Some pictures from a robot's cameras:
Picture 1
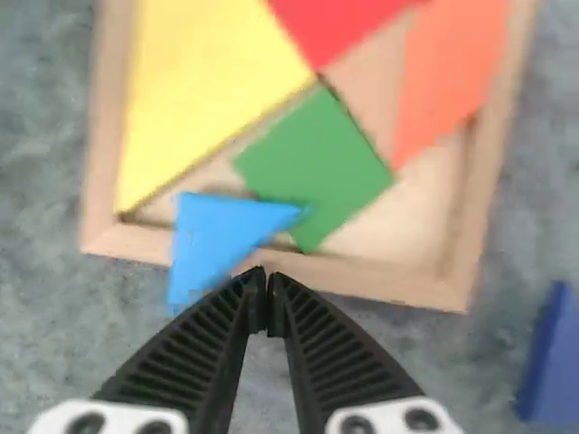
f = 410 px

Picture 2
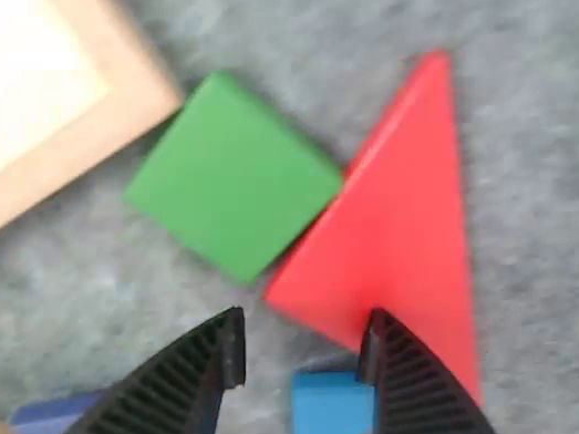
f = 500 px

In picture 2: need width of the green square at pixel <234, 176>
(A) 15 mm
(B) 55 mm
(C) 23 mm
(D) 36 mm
D
